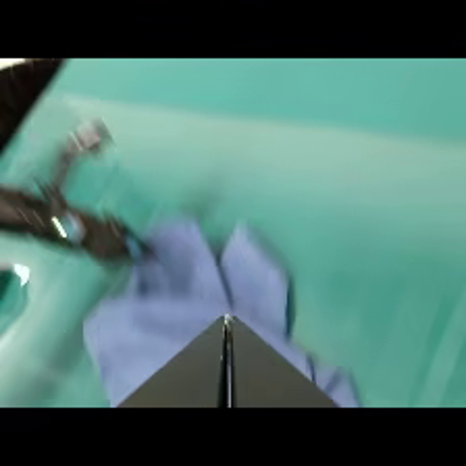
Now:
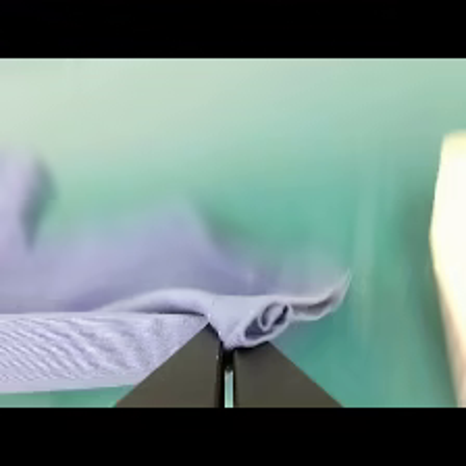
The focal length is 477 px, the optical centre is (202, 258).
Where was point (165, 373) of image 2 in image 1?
on the gripper
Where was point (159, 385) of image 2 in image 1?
on the gripper
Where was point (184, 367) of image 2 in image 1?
on the gripper
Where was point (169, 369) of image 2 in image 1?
on the gripper
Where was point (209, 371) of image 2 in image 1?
on the gripper
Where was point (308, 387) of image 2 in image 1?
on the gripper
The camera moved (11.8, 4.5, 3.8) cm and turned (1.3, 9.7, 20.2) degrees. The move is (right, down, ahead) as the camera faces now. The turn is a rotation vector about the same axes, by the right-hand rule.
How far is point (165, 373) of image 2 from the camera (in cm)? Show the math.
Same point in image 1: it moves with the camera, so can't triangulate
Depth ≈ 11.9 cm
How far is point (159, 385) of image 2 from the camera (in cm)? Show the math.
Same point in image 1: it moves with the camera, so can't triangulate
Depth ≈ 11.1 cm
